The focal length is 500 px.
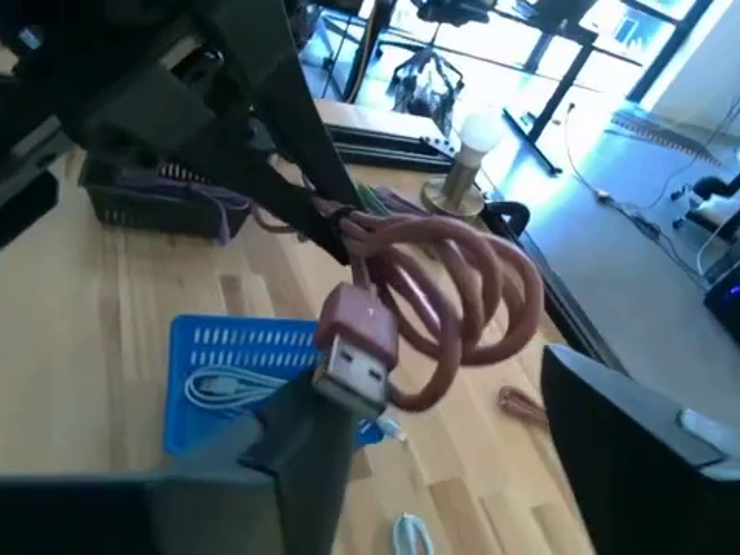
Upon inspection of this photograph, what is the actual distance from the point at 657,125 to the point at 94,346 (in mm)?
5664

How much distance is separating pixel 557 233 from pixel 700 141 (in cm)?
339.5

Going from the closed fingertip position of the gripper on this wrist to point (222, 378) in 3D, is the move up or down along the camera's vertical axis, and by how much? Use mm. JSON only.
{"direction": "down", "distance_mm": 64}

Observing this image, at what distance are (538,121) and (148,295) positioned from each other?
3.466 meters

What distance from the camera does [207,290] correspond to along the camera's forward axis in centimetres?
50.0

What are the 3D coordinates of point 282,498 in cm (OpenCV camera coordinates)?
(-1.0, 2.7, 6.1)

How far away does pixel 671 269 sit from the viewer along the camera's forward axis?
9.543ft

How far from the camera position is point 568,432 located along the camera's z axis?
8.9cm

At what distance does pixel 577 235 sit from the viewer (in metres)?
2.786

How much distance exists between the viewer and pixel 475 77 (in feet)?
12.817

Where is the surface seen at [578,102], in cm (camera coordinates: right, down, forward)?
(192.5, -161.0, 444.0)

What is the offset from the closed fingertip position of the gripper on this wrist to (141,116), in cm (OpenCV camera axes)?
(-7.9, -6.1, 2.7)

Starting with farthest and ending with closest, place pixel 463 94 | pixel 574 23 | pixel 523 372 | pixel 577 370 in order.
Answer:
pixel 463 94
pixel 574 23
pixel 523 372
pixel 577 370

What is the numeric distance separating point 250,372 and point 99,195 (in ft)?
0.747

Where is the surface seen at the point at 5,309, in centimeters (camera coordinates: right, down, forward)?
(-29.1, 2.5, 42.1)

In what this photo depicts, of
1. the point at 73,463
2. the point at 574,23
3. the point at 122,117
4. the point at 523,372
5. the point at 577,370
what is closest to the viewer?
the point at 577,370

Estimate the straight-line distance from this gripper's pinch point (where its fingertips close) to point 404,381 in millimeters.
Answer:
401

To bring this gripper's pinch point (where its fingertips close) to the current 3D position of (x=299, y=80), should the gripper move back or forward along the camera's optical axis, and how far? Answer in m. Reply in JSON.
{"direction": "forward", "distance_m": 0.042}

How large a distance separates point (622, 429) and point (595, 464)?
12 millimetres

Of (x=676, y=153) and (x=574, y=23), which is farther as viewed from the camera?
(x=676, y=153)

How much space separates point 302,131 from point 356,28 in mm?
3623

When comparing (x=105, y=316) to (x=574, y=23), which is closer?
(x=105, y=316)

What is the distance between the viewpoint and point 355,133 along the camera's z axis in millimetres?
795

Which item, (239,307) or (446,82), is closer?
(239,307)

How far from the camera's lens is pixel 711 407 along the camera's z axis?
7.055 feet

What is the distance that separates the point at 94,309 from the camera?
1.465ft

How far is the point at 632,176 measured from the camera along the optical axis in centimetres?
369.8
